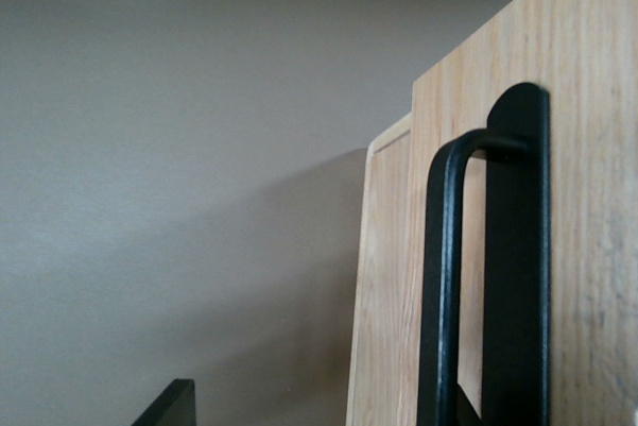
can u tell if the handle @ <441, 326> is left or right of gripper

right

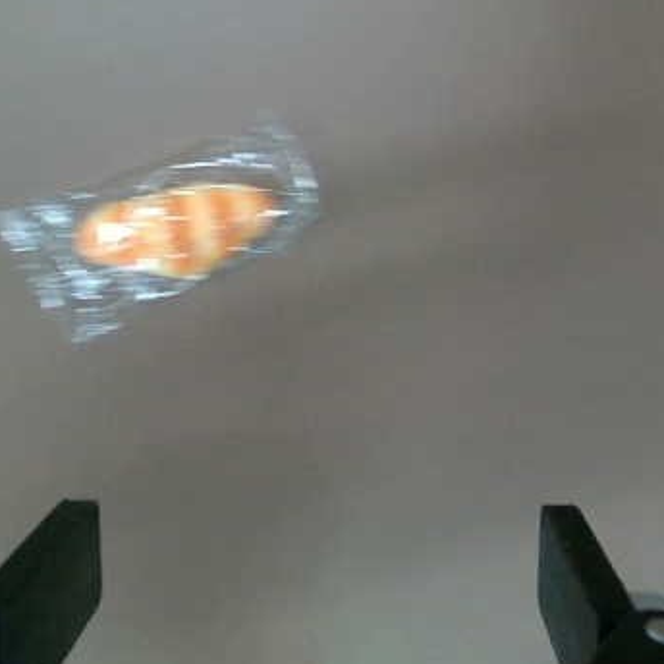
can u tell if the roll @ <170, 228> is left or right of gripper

left

